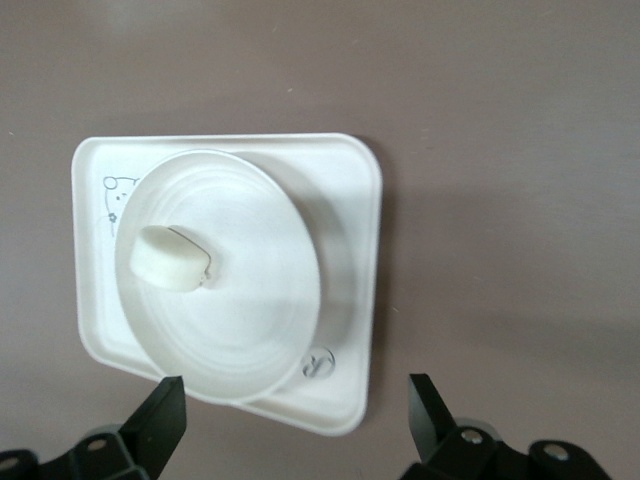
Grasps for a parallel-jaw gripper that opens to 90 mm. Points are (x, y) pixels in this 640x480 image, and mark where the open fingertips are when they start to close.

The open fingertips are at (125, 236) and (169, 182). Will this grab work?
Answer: No

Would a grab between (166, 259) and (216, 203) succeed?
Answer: No

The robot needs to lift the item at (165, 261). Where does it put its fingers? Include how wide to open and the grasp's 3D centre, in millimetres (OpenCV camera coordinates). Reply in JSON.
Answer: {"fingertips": [[177, 298], [183, 218]], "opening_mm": 71, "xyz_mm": [-121, 15, 330]}

